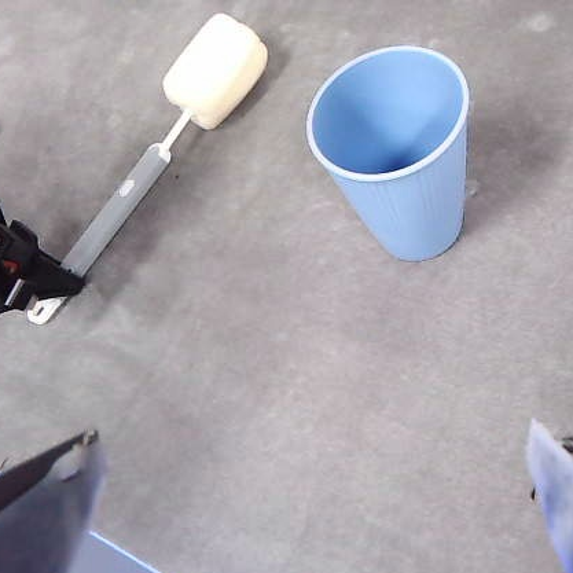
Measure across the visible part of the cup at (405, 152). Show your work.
True size: about 8.0 cm
Edges: (311, 149), (466, 155)
Size in the image = sqrt((466 - 311)^2 + (155 - 149)^2) = 155 px
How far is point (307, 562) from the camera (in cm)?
34.7
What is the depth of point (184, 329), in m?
0.433
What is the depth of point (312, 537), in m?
0.351
